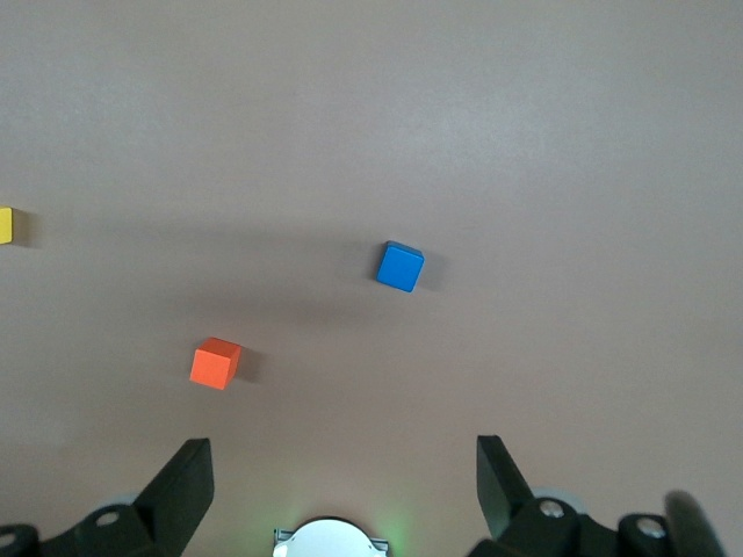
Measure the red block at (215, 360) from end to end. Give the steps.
Physical span ≈ 6.6 cm
Endpoints: (208, 386), (221, 340)
Span in the image = sqrt((221 - 208)^2 + (386 - 340)^2) = 48 px
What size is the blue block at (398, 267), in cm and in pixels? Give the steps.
Physical span ≈ 5.5 cm
Endpoints: (392, 287), (407, 246)
Span in the image = sqrt((407 - 392)^2 + (287 - 246)^2) = 44 px
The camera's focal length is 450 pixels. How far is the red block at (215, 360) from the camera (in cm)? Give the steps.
Distance = focal length * physical span / span in the image = 450 * 6.6 / 48 = 61.9 cm
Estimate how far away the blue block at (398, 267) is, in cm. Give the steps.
Distance = focal length * physical span / span in the image = 450 * 5.5 / 44 = 56.2 cm
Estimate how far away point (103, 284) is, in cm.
64.6
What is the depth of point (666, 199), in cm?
59.1
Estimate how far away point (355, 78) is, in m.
0.571
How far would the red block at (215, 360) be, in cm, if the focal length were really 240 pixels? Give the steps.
Distance = focal length * physical span / span in the image = 240 * 6.6 / 48 = 33.0 cm
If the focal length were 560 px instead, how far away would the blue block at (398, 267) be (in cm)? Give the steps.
Distance = focal length * physical span / span in the image = 560 * 5.5 / 44 = 70.0 cm
